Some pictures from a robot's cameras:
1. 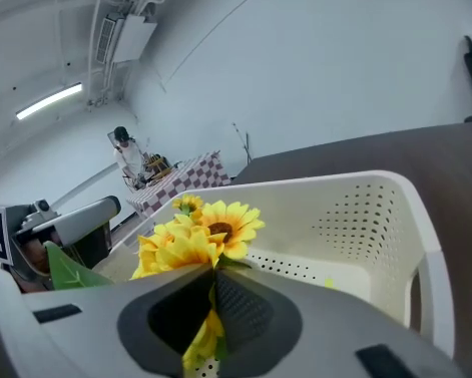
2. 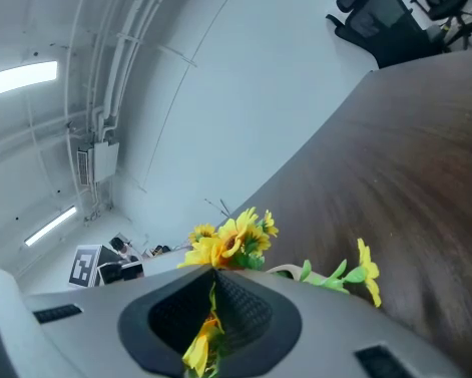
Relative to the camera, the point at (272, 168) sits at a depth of 1.82 m.
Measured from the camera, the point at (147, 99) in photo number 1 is 2.49 m away.
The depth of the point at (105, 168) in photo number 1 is 2.71 m.
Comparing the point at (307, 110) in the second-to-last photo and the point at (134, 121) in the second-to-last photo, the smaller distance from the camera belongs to the point at (307, 110) in the second-to-last photo.
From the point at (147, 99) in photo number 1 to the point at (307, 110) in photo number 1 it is 2.93 m.
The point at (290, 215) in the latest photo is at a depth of 0.38 m.
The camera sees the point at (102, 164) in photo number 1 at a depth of 2.66 m.
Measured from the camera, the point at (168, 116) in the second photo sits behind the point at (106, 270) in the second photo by 1.69 m.
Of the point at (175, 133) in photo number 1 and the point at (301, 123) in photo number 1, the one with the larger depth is the point at (175, 133) in photo number 1.
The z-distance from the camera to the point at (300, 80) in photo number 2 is 1.25 m.
